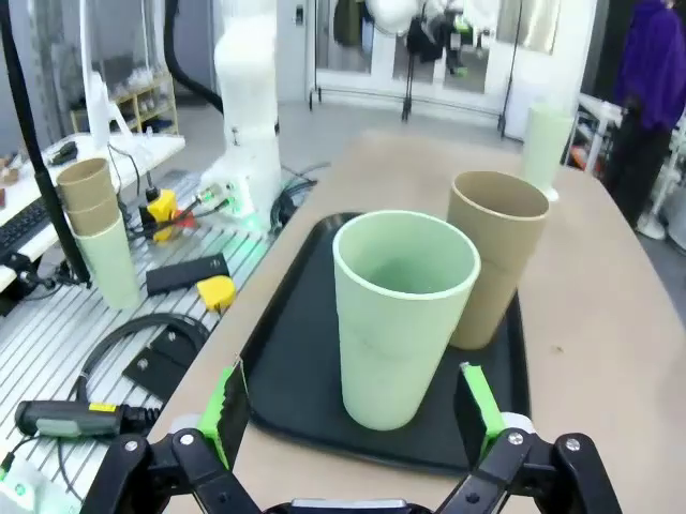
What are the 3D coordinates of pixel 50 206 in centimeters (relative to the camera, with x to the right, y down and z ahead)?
(-40.9, -8.4, 41.7)

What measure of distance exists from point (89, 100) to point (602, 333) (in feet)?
3.271

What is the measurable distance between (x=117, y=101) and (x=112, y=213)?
2.496 metres

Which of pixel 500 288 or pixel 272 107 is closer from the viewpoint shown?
pixel 500 288

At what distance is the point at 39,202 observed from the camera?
2.280ft

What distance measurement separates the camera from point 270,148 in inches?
29.32

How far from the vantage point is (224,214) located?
78.6cm

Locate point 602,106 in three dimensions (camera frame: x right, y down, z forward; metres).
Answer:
(1.981, -1.260, 2.402)

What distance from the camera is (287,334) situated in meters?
0.374

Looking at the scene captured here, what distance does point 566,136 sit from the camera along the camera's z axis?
0.586 m

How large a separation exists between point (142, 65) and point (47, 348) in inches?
137.30

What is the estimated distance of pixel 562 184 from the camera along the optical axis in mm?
714

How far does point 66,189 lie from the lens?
42.5 centimetres

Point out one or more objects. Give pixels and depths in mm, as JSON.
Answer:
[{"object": "brown cup", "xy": [495, 252], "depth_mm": 287}, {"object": "green cup", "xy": [402, 311], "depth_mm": 199}]

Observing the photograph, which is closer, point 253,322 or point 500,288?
point 500,288

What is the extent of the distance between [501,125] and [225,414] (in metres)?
4.214

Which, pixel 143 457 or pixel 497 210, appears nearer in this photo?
pixel 143 457

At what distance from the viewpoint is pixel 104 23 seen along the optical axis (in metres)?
2.270
